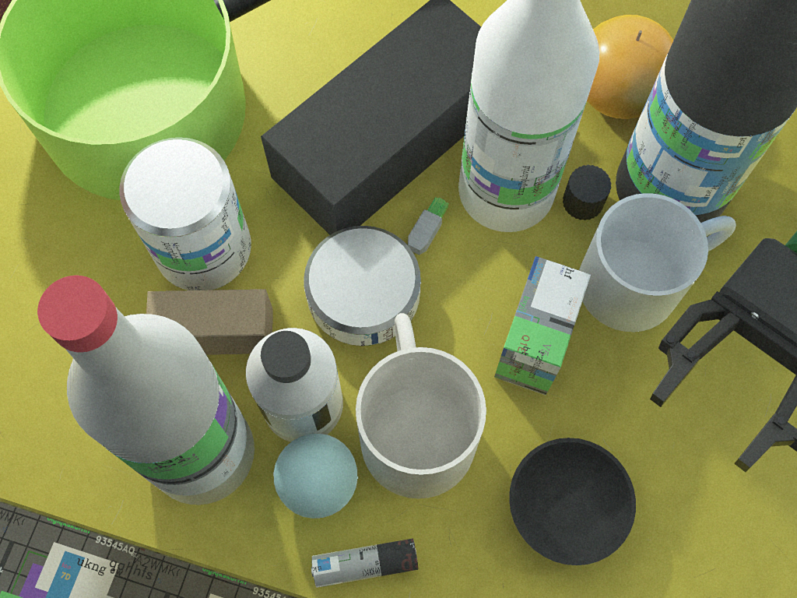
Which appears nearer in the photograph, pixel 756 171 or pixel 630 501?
pixel 630 501

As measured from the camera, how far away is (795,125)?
0.81 meters

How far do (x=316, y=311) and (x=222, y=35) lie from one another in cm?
24.1

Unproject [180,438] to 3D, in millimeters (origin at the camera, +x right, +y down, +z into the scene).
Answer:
(-117, 75, 540)

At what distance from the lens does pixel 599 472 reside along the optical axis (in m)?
0.70

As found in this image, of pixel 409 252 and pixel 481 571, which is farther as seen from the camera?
pixel 409 252

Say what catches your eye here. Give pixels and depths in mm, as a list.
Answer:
- battery (364, 563): 667 mm
- box (542, 325): 671 mm

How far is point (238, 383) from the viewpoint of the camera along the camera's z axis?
28.82 inches

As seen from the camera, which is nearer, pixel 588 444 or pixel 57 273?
pixel 588 444

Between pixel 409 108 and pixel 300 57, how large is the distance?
14.3 cm

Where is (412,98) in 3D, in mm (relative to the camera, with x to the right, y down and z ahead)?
(11, -148, 739)

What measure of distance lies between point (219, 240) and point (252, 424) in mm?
136

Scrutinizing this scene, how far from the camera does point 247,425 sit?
703 mm

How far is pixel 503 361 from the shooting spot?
27.26 inches

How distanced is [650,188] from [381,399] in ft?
0.81

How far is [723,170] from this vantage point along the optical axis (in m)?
0.67

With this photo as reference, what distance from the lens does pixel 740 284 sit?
0.60 m

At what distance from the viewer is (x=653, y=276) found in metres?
0.76
